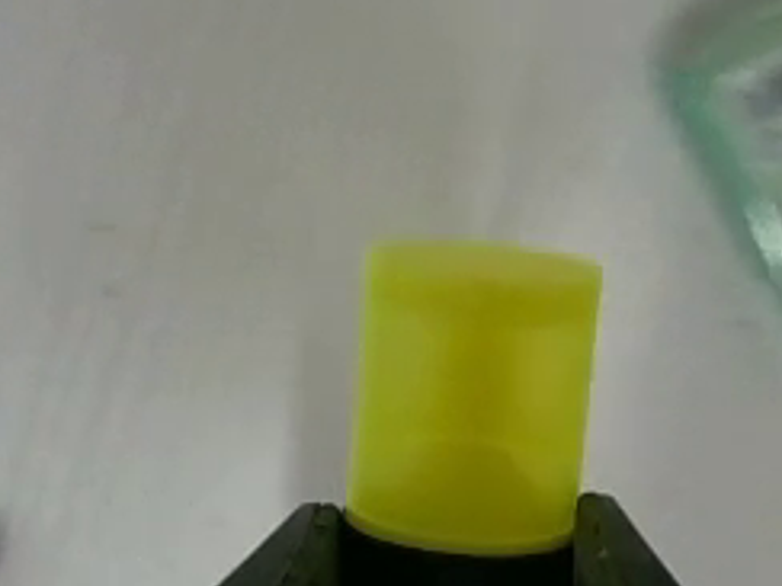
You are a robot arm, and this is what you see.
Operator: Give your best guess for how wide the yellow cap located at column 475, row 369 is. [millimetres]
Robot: 24 mm, roughly.
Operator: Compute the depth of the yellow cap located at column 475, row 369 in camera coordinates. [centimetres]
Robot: Looks like 13.0 cm.
